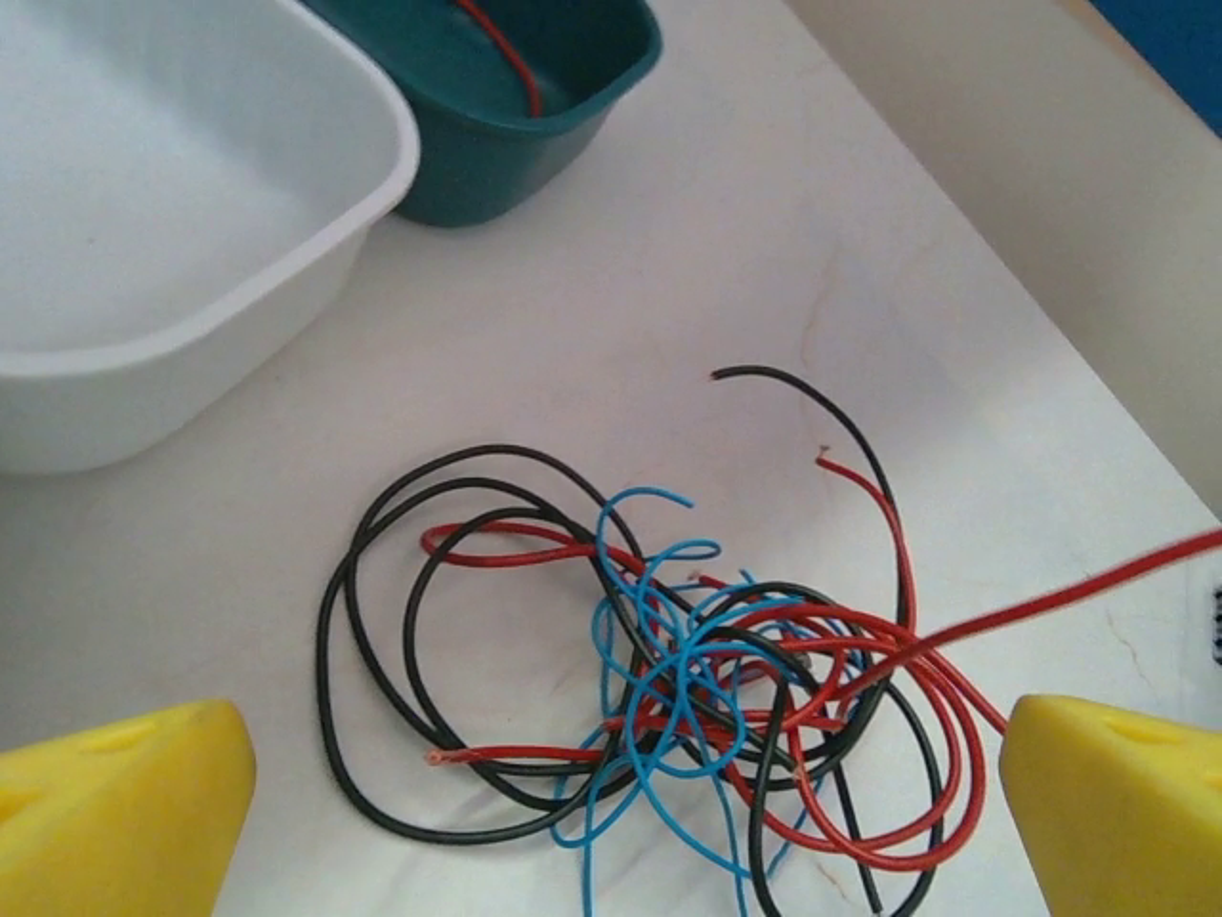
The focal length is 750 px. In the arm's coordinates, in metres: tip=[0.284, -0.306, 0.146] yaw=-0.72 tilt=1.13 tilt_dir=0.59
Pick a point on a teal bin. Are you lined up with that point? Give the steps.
Teal bin: at (489, 153)
Going straight down, the gripper lands at: (387, 861)
Offset right in the picture ≈ -0.013 m, ignoring height (the point only appears right of the landing spot because of the viewpoint)
Offset up in the picture ≈ 0.212 m
Picture right, in the arm's axes = (cos(yaw), sin(yaw)) = (cos(-0.72), sin(-0.72)) = (0.752, -0.659)
Picture up, in the arm's axes = (-sin(yaw), cos(yaw)) = (0.659, 0.752)
Move = offset right × picture right + offset up × picture up = -0.013 × (0.752, -0.659) + 0.212 × (0.659, 0.752) = (0.130, 0.168) m
Goal = tip + move = (0.284, -0.306) + (0.130, 0.168) = (0.414, -0.138) m
Length of the move = √(0.130² + 0.168²) = 0.212 m
Lined up (within 0.02 m)? 0.212 ≥ 0.02, so no
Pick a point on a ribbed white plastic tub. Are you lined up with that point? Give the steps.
Ribbed white plastic tub: at (205, 153)
Going straight down, the gripper lands at: (387, 861)
Offset right in the picture ≈ -0.104 m
Offset up in the picture ≈ 0.214 m
Picture right, in the arm's axes = (cos(yaw), sin(yaw)) = (cos(-0.72), sin(-0.72)) = (0.752, -0.659)
Picture up, in the arm's axes = (-sin(yaw), cos(yaw)) = (0.659, 0.752)
Move = offset right × picture right + offset up × picture up = -0.104 × (0.752, -0.659) + 0.214 × (0.659, 0.752) = (0.063, 0.229) m
Goal = tip + move = (0.284, -0.306) + (0.063, 0.229) = (0.347, -0.077) m
Length of the move = √(0.063² + 0.229²) = 0.238 m
Lined up (within 0.02 m)? 0.238 ≥ 0.02, so no
